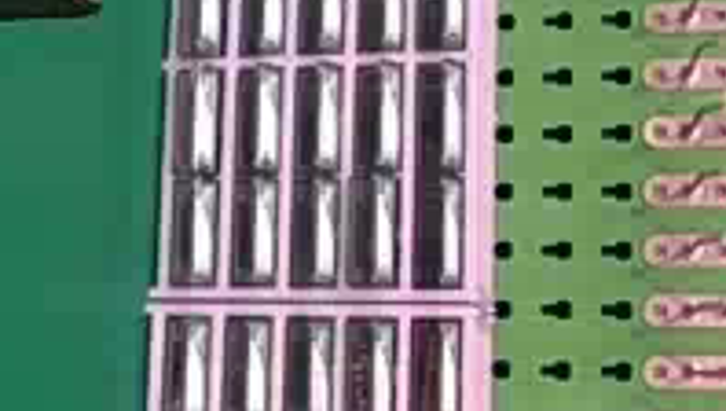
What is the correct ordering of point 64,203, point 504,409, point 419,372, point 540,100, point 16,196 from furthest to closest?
1. point 540,100
2. point 504,409
3. point 419,372
4. point 64,203
5. point 16,196

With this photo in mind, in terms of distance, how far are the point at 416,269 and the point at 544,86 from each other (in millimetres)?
247

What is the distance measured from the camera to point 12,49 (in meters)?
0.44

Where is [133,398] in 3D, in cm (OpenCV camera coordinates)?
(-14.8, 12.7, 53.3)

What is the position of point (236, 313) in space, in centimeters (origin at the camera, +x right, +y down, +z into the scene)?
(-8.2, 7.3, 53.7)

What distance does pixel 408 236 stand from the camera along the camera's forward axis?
51.7cm

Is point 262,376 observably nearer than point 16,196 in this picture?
No

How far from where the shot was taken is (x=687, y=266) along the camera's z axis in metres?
0.62

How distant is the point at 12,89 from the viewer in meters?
0.44

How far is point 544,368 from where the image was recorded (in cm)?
65.5

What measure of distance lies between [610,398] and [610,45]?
0.976ft

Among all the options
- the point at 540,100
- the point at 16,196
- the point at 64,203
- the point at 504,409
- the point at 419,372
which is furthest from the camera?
the point at 540,100

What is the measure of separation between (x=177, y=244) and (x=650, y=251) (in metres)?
0.37

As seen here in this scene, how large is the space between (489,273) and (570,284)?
3.05 inches

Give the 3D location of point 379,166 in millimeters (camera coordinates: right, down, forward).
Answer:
(13, -24, 532)

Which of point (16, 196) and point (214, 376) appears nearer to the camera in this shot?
point (16, 196)

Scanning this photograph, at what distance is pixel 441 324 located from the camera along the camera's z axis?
0.51 metres

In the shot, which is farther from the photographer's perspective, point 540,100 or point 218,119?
point 540,100

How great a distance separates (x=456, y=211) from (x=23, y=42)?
0.849ft

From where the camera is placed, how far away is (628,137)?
26.32 inches

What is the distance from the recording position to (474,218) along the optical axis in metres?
0.54

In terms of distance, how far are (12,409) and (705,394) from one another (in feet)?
1.59

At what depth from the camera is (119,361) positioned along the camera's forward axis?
0.52 meters
